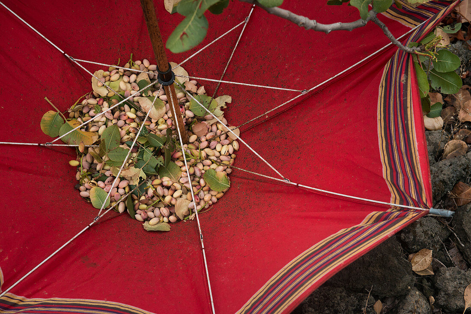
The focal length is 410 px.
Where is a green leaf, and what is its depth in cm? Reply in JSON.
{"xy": [188, 34], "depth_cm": 57.9}
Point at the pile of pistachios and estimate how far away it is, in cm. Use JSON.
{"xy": [148, 145], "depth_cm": 91.1}
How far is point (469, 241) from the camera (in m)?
0.974
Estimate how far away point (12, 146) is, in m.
0.795
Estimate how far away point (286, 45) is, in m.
0.880
